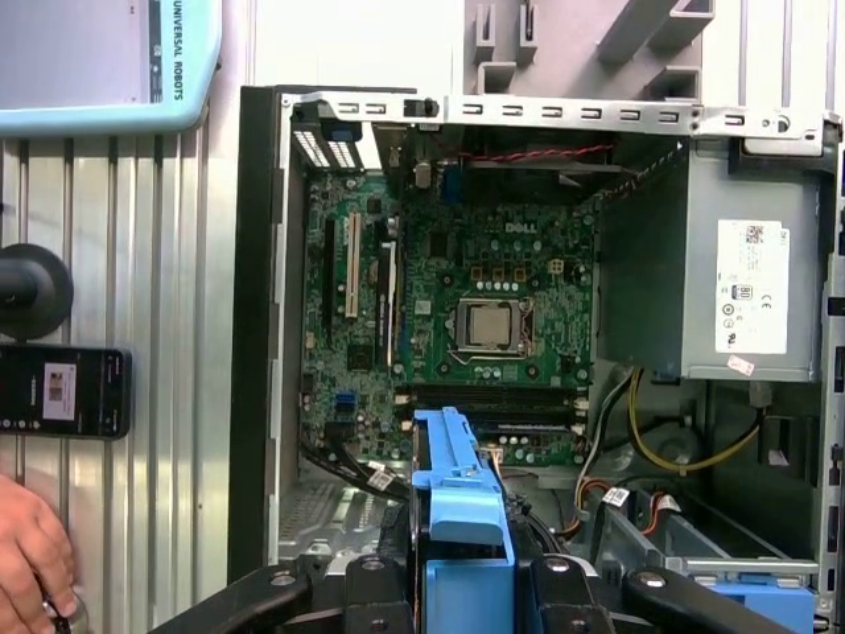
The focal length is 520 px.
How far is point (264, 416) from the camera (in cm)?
28.8
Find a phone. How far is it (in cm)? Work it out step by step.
Location: (60, 390)
Opposite edges: (63, 436), (67, 346)
Size in the image = √((67 − 63)² + (436 − 346)²) = 90 px
Real size ≈ 7.8 cm
Distance from the camera = focal length × real size / size in the image = 520 × 7.8 / 90 = 45.1 cm
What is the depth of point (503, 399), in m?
0.440
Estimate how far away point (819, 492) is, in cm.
30.0
